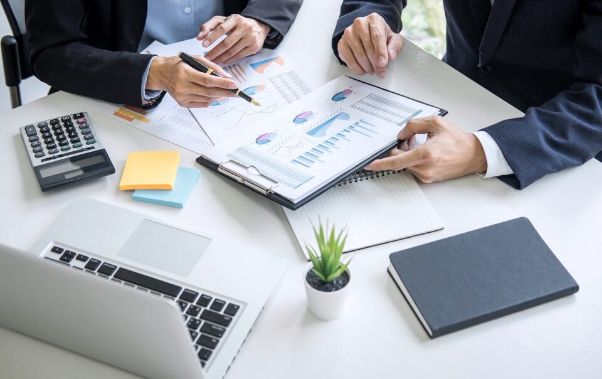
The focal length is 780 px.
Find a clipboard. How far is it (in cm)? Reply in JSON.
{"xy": [316, 191], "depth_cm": 95.1}
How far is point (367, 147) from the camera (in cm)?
100.5
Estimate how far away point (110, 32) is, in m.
1.248
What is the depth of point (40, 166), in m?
1.008
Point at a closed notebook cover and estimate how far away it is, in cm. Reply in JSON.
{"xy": [479, 276], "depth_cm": 87.1}
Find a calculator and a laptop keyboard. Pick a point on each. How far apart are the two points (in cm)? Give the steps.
Calculator: at (65, 150), depth ~ 102.7 cm
Laptop keyboard: at (189, 300), depth ~ 86.0 cm
Gap in the image plane ~ 25.3 cm
Depth gap = 102.7 - 86.0 = 16.7 cm
Distance = sqrt(gap in the image plane**2 + depth gap**2) = sqrt(25.3**2 + 16.7**2) = 30.3 cm
